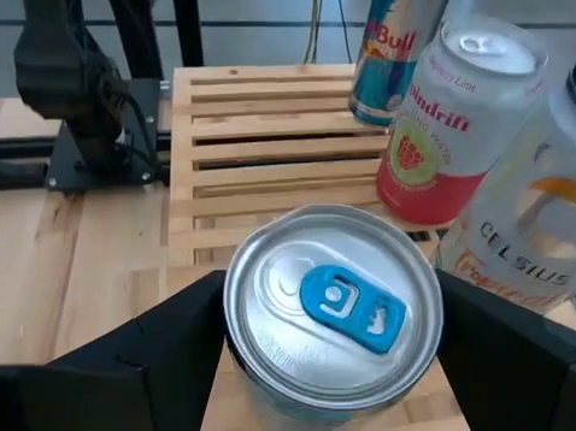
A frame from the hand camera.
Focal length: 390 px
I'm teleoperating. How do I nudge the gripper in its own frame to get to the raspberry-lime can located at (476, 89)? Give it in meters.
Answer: right by 0.080 meters, up by 0.047 meters and forward by 0.104 meters
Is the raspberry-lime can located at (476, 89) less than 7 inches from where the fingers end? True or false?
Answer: true
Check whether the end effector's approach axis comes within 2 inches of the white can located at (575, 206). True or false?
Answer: false
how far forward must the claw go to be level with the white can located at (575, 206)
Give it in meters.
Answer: ~0.018 meters
